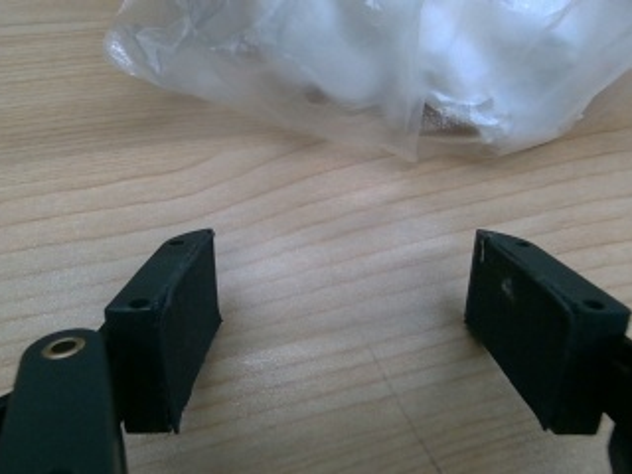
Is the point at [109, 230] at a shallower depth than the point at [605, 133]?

Yes.

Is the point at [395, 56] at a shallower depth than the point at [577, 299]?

No.

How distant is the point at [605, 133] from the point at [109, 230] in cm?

15.8

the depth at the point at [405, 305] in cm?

11.0

